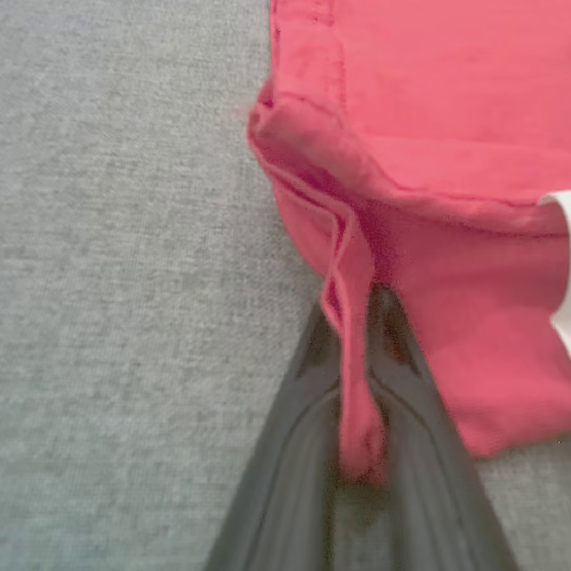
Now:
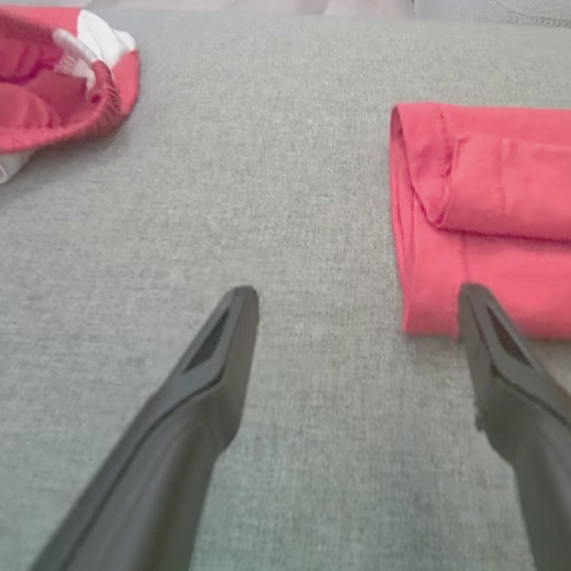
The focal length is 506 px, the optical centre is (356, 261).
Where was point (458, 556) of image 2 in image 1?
out of view
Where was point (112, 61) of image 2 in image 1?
out of view
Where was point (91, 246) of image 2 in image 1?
out of view
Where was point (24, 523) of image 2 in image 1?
out of view
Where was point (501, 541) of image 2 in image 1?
out of view
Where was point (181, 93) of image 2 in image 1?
out of view
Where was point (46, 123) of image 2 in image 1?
out of view
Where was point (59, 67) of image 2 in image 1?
out of view
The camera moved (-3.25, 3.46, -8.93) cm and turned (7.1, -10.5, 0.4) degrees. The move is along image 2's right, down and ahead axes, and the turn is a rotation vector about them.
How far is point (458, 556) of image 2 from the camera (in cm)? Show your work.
Match in image 1: out of view, so can't triangulate
Depth by eye ≈ 11.2 cm
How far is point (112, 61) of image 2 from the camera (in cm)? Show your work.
Match in image 1: out of view, so can't triangulate
Depth by eye ≈ 25.5 cm
